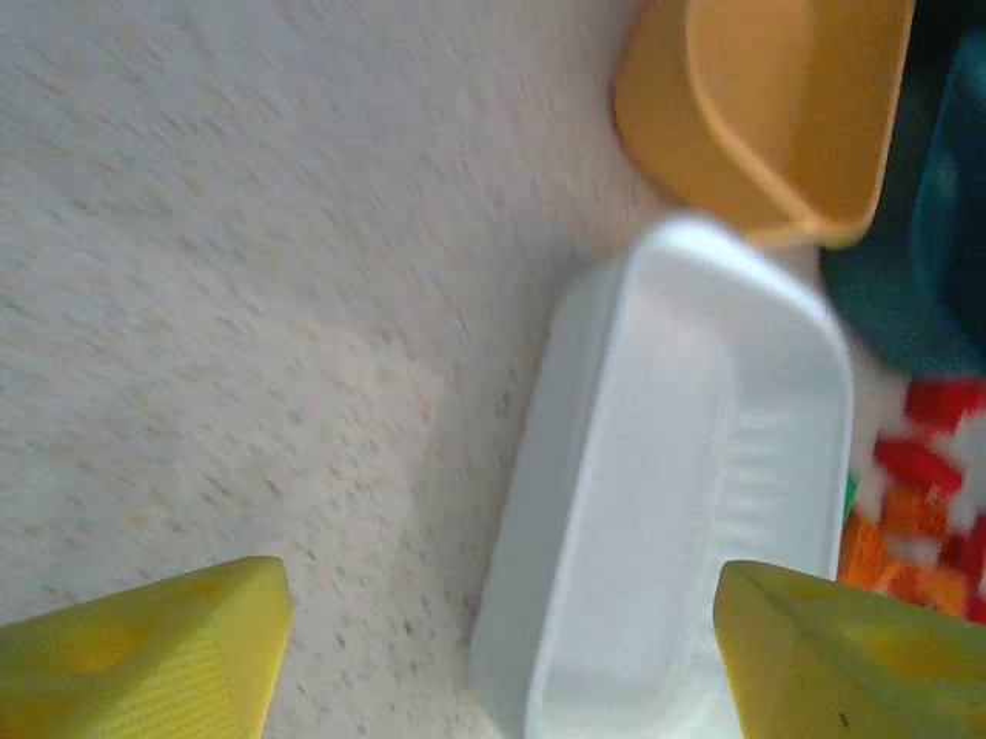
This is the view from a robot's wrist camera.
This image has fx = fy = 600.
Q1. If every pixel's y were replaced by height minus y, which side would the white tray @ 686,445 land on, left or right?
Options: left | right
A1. right

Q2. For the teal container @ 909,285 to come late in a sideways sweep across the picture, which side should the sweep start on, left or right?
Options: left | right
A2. left

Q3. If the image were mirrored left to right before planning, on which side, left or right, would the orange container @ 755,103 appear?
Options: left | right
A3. left

